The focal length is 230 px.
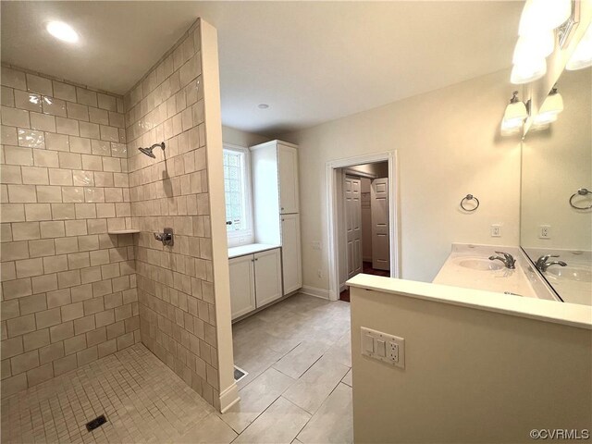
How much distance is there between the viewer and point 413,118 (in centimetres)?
254

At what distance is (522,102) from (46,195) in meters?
4.09

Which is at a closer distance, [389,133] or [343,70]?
[343,70]

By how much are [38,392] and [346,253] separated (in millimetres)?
3547

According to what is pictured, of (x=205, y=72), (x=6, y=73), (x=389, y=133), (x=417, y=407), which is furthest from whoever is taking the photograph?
(x=389, y=133)

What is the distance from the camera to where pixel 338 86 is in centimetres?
229

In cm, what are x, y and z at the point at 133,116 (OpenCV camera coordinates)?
(-154, -101, 218)

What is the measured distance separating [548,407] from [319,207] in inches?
114

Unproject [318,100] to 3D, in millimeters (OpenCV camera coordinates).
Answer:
(254, -1362, 2566)

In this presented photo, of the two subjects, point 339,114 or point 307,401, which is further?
point 339,114

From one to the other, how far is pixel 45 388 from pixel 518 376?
299 centimetres

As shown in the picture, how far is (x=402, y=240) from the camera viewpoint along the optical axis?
2.71 meters

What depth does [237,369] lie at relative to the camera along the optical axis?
6.51ft

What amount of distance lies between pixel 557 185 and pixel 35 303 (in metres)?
3.86

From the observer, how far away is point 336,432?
1395 mm

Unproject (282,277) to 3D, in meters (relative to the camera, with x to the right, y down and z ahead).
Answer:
(-0.19, 0.81, 3.32)

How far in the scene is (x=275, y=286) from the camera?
3199 millimetres

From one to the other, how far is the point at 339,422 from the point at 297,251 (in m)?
2.29

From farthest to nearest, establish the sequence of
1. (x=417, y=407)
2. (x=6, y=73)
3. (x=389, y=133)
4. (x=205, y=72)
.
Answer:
1. (x=389, y=133)
2. (x=6, y=73)
3. (x=205, y=72)
4. (x=417, y=407)

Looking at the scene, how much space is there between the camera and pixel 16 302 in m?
1.77

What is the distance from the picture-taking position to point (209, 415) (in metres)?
1.54

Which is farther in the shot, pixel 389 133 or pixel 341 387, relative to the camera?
pixel 389 133

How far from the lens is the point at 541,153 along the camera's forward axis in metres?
1.67
